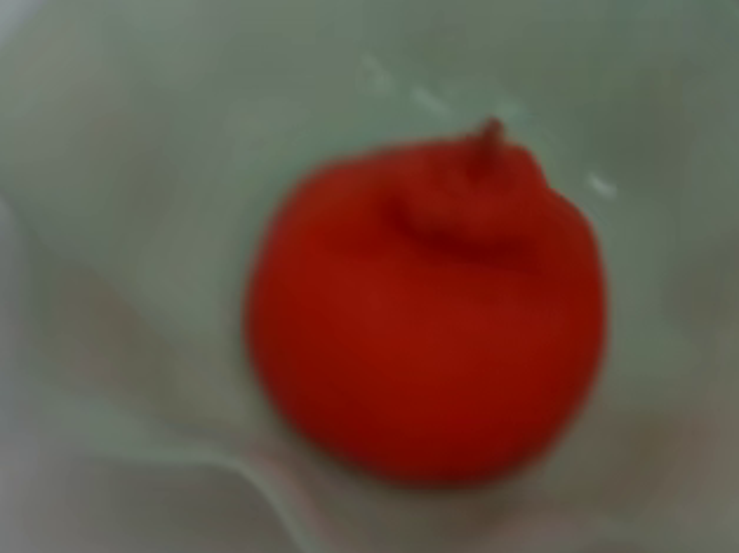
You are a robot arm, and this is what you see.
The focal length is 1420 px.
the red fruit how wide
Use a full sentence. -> In reality, the red fruit is 8cm wide.
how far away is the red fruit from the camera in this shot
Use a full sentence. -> The camera depth at the red fruit is 31cm.
